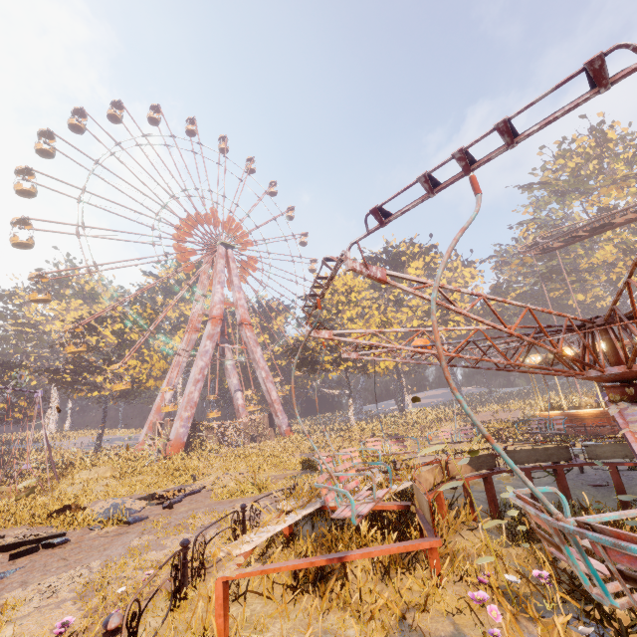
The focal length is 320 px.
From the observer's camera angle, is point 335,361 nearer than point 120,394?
Yes

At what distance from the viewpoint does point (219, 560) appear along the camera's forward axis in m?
5.50

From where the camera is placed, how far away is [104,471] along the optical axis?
23.2 metres

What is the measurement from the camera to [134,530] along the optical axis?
9359mm

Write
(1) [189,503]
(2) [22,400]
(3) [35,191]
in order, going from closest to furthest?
(1) [189,503], (3) [35,191], (2) [22,400]

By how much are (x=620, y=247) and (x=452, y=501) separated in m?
60.6

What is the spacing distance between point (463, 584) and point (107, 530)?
403 inches

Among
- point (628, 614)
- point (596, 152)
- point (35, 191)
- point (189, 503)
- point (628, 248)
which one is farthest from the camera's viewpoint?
point (596, 152)

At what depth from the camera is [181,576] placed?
4.60 meters

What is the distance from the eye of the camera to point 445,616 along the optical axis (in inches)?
141

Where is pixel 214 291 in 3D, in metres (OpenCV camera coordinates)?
(-13.27, -3.49, 40.62)

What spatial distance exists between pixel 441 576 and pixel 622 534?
3.72 metres

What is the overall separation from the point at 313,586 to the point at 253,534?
3.57 ft

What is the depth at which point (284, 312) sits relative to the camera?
76188 millimetres

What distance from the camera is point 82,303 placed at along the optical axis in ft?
248

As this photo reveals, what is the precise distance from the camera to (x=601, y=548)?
4.99ft

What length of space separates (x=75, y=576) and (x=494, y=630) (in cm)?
708

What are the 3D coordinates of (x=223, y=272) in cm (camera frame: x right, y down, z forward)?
(-1271, -619, 4259)

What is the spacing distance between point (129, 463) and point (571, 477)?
24977 mm

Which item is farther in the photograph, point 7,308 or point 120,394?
point 7,308

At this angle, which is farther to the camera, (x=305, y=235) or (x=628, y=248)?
(x=305, y=235)

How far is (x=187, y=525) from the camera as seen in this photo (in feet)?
26.9

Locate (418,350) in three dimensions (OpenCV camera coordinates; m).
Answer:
(1.70, 0.55, 5.40)
